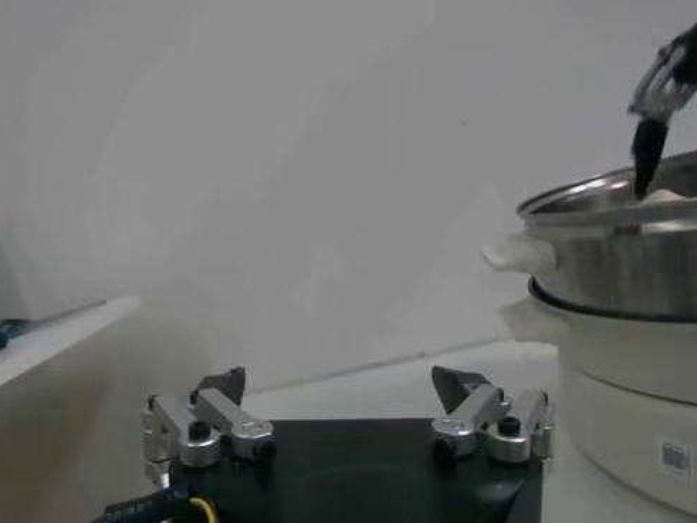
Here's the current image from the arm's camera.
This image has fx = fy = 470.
Question: Given 160 cm, is point (267, 380) nearer the camera than that?
Options: No | Yes
Answer: Yes

Question: Given 100 cm, is point (630, 115) nearer the camera than that?
Options: Yes | No
Answer: Yes

Question: Given 90 cm, is point (376, 138) nearer the camera than that?
Options: No | Yes
Answer: Yes

Question: Given 200 cm, is point (280, 307) nearer the camera than that?
Options: Yes | No
Answer: Yes

Question: Given 30 cm, is point (230, 223) nearer the camera than that?
Options: Yes | No
Answer: No

